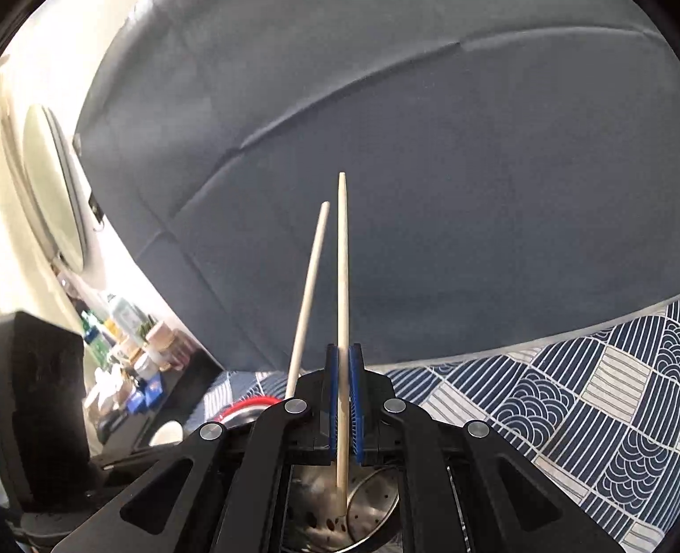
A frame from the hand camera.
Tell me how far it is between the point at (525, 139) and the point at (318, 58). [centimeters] Approximately 16.7 cm.
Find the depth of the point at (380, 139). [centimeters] About 18.9 cm.
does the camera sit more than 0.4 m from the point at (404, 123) No.
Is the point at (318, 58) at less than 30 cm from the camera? Yes.
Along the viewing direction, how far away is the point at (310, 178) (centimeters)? That's 22.6 cm.
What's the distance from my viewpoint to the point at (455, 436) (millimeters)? It's 67 mm away.
